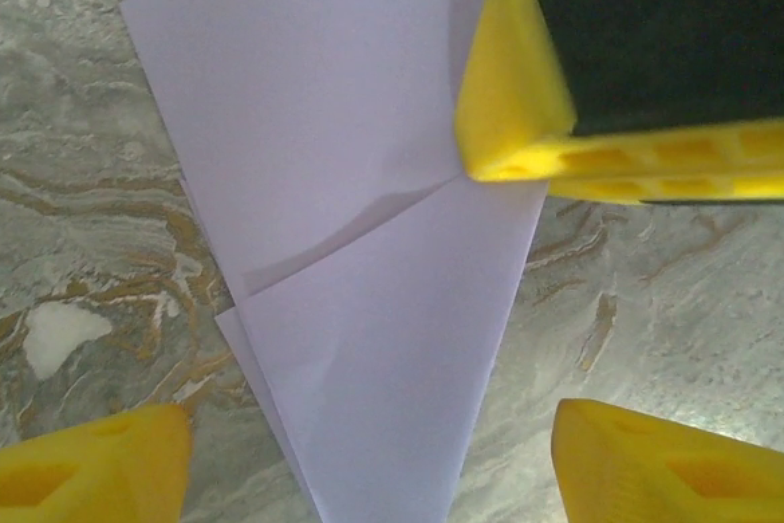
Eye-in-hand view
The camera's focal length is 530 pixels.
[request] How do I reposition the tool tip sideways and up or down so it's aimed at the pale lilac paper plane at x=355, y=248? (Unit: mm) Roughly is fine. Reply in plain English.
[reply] 4 mm left and 3 mm up to line up with the pale lilac paper plane at x=355, y=248.
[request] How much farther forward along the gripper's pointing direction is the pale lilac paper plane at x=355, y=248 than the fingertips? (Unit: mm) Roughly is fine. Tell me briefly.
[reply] Approximately 66 mm.
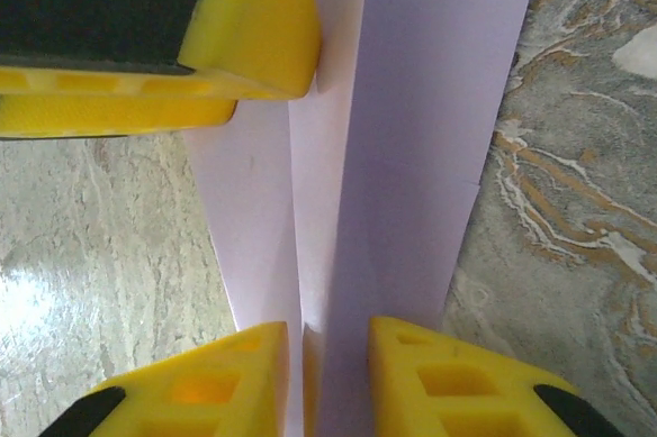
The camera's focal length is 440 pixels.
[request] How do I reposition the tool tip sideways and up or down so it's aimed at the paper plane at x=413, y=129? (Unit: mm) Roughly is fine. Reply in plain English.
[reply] 19 mm right and 39 mm up to line up with the paper plane at x=413, y=129.
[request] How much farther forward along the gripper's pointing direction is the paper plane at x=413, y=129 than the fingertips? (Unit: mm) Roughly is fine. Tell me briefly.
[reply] Approximately 23 mm.
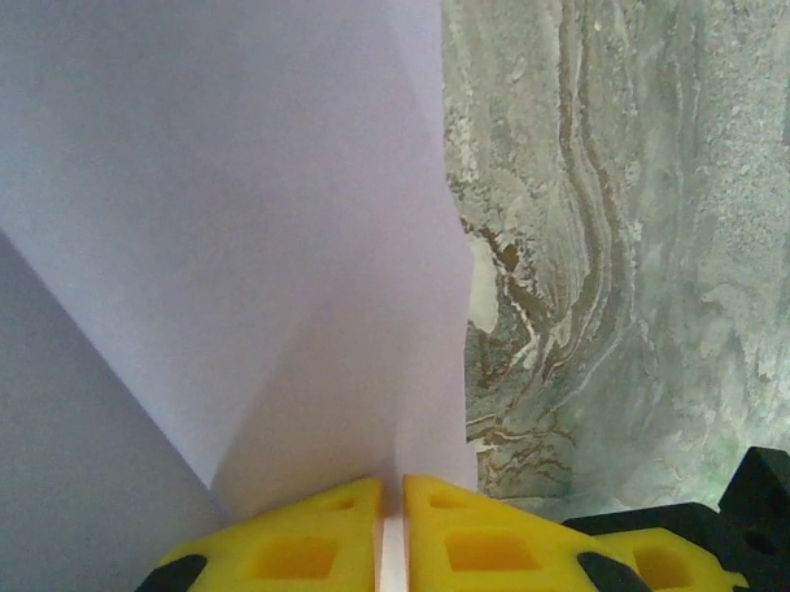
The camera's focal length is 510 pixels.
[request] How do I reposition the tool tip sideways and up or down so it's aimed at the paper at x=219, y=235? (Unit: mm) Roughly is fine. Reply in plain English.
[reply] 21 mm left and 53 mm up to line up with the paper at x=219, y=235.
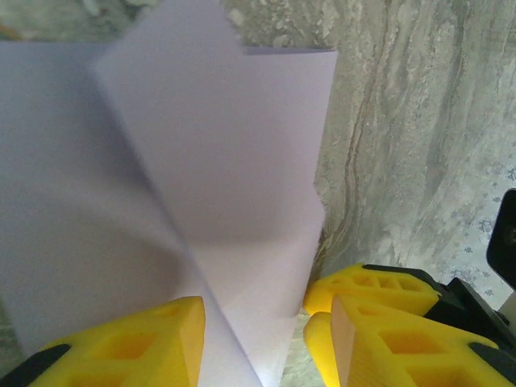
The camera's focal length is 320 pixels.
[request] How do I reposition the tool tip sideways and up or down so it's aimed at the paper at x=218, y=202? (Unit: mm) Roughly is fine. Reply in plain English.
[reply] 14 mm left and 29 mm up to line up with the paper at x=218, y=202.
